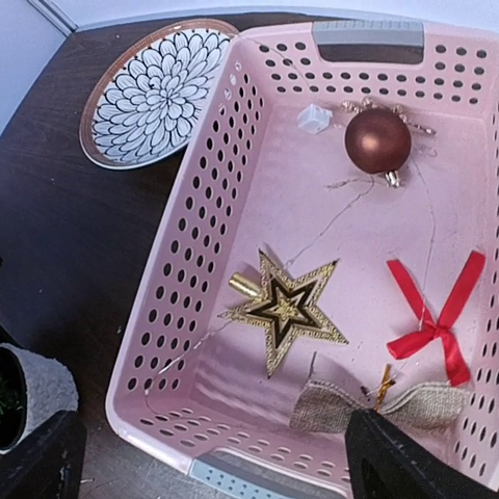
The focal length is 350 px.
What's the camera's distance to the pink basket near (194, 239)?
about 23.7 centimeters
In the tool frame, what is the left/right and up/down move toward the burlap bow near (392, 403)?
right: 11.3 centimeters, then down: 7.9 centimeters
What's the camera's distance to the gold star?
about 24.3 centimeters
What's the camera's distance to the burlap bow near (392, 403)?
about 18.7 centimeters
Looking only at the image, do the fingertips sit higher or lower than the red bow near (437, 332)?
lower
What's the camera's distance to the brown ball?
about 20.8 centimeters
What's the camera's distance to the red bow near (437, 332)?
about 18.9 centimeters
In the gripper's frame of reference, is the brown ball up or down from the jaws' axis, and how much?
up: 6.8 centimeters
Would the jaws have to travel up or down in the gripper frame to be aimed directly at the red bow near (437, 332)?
down
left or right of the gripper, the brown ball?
right
